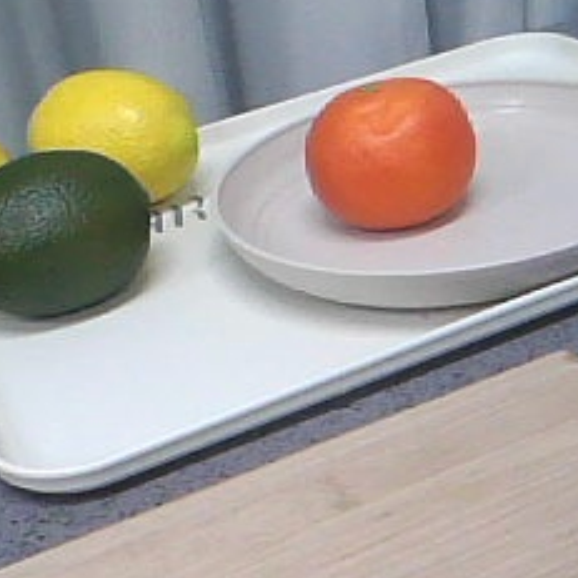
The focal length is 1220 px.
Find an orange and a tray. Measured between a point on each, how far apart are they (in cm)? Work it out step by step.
Orange: at (391, 148), depth ≈ 48.6 cm
Tray: at (91, 399), depth ≈ 44.6 cm
Gap across the image ≈ 15.0 cm
Depth gap = 48.6 - 44.6 = 4.0 cm
Total distance = sqrt(gap across the image^2 + depth gap^2) = sqrt(15.0^2 + 4.0^2) = 15.5 cm
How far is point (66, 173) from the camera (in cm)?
47.9
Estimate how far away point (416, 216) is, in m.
0.501
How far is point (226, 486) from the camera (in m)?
0.365
